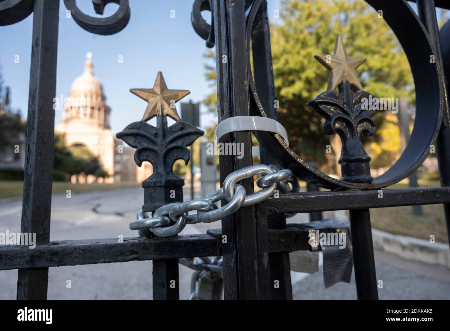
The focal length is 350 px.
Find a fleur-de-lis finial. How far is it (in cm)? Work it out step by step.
Pixel: (347, 112)
Endpoints: (337, 37), (358, 181)
Span in pixels = √((358 - 337)² + (181 - 37)²) = 146 px
Physical span ≈ 24.2 cm
Distance = focal length · physical span / span in pixels = 350 · 24.2 / 146 = 58.0 cm
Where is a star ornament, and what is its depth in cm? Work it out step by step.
Pixel: (160, 99)
Endpoints: (129, 91), (180, 99)
Span in pixels = √((180 - 129)² + (99 - 91)²) = 52 px
Physical span ≈ 9.1 cm
Distance = focal length · physical span / span in pixels = 350 · 9.1 / 52 = 61.2 cm
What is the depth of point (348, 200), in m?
0.550
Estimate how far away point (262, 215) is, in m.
0.520
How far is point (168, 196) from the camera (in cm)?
58.7
